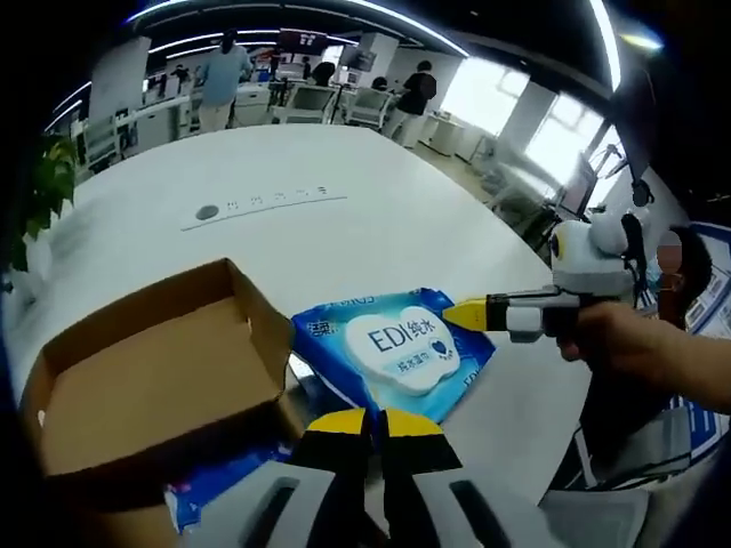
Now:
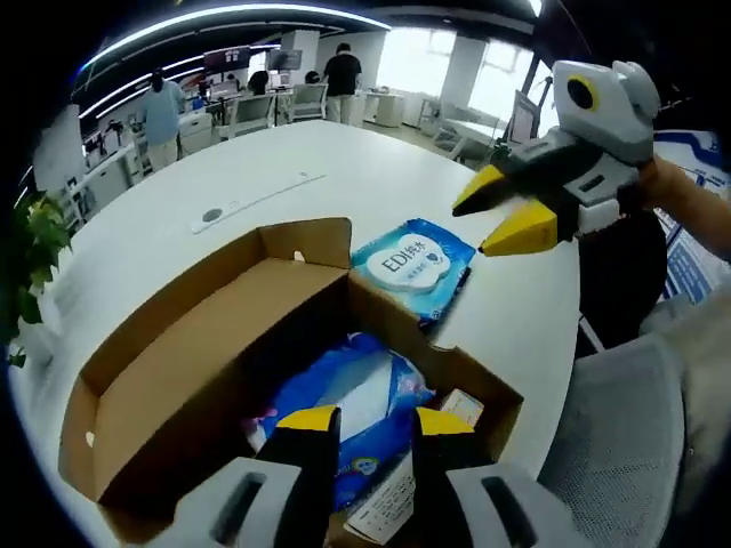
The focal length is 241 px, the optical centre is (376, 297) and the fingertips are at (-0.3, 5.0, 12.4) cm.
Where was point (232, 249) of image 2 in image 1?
[191, 278]
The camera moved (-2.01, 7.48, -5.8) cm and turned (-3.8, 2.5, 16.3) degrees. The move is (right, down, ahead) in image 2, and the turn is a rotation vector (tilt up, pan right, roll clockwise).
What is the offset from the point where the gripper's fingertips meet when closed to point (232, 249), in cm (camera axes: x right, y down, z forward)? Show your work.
In image 1: (191, 278)
Lens distortion: too large to triangulate
Estimated depth: about 23.3 cm
Right of the camera: about -16.3 cm
Down from the camera: about -5.4 cm
From the fingertips = (right, down, depth) - fingertips = (-16.3, -5.4, 23.3) - (-0.3, 5.0, 12.4) = (-16.0, -10.4, 10.9) cm
If I closed now, would that point be between the fingertips? no
